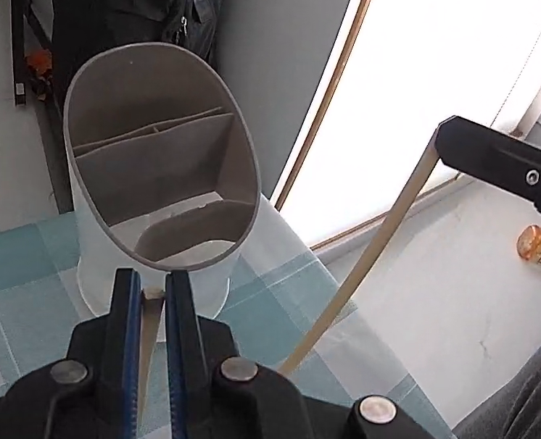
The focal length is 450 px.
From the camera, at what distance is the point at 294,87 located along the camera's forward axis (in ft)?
1.55

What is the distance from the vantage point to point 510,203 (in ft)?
4.96

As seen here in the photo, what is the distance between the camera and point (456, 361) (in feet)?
3.17

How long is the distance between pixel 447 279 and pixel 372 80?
78.7cm

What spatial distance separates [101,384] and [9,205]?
88.5 centimetres

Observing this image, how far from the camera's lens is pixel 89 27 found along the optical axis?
46.3 centimetres

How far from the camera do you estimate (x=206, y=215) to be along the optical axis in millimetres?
258

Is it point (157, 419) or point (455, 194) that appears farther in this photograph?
point (455, 194)

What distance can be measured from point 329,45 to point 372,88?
12.7 centimetres

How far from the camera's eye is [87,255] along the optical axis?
0.26m

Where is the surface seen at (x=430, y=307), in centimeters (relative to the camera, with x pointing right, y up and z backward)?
(40.6, -21.9, -105.1)

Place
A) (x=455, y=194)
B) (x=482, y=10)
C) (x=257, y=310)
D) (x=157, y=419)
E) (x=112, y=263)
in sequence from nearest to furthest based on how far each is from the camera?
(x=112, y=263) < (x=157, y=419) < (x=257, y=310) < (x=482, y=10) < (x=455, y=194)

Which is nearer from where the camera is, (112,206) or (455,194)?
(112,206)

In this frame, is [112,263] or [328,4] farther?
[328,4]

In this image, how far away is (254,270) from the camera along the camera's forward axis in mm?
379

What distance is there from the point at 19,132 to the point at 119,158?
0.89 m

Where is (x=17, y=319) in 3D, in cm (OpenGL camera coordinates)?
(-17.7, -7.7, -27.9)

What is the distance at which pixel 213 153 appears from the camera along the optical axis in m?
0.28

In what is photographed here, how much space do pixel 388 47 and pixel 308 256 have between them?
0.852 feet

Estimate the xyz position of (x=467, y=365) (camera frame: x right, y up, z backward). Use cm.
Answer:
(49.3, -35.0, -96.7)

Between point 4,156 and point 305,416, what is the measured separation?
3.359 ft

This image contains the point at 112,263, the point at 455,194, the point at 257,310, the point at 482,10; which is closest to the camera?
the point at 112,263

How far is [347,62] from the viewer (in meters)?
0.45
